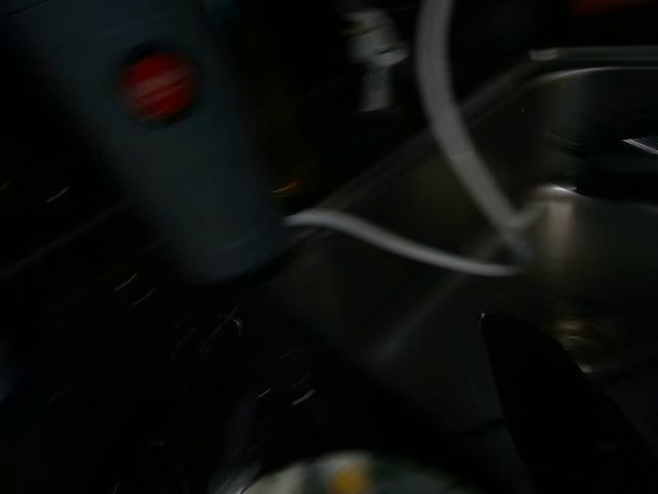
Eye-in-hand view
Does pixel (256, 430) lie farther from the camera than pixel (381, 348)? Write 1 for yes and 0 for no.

0

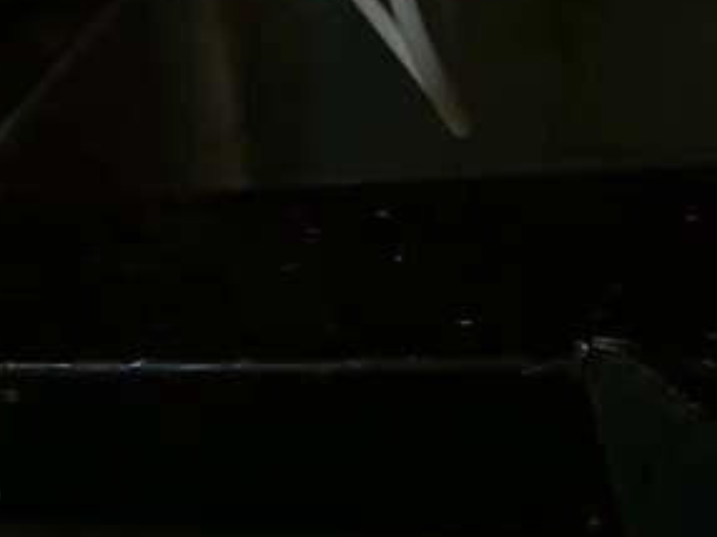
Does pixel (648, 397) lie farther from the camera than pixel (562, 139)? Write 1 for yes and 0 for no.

0

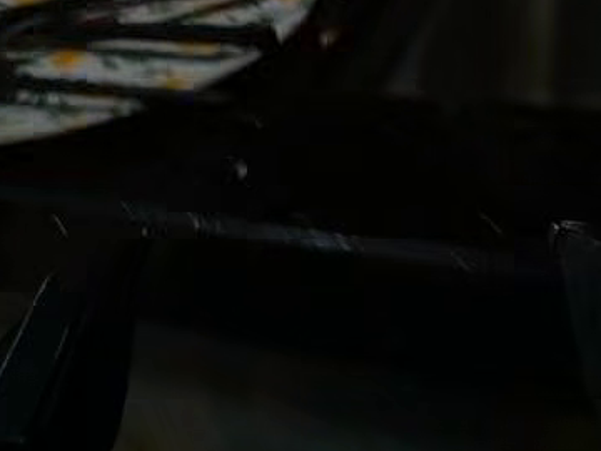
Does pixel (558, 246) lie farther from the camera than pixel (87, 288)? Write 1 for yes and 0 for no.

1

